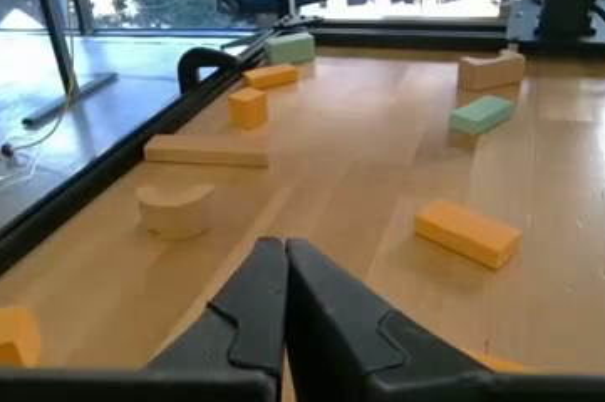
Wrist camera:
Which way, left or right, is the correct direction to pan the camera to centre the teal block at x=475, y=118?
A: left
B: right
Answer:
B
Which side of the teal block at x=475, y=118, right or left as the camera sees it, would you poke so that it slides closer to the small block at x=248, y=103?
A: left
B: right
Answer:
B
